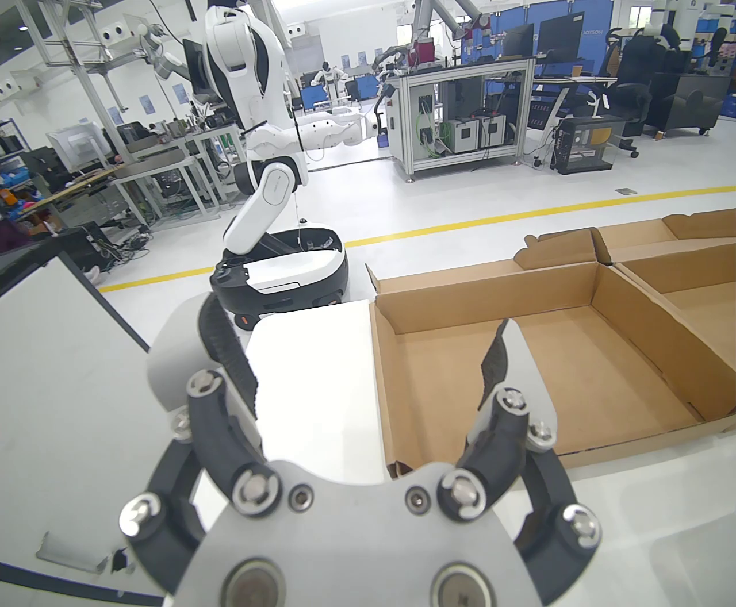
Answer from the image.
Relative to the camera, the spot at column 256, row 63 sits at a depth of 0.9 metres.
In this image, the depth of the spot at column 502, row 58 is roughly 2.5 metres.
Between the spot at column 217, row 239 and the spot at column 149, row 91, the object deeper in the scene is the spot at column 149, row 91.
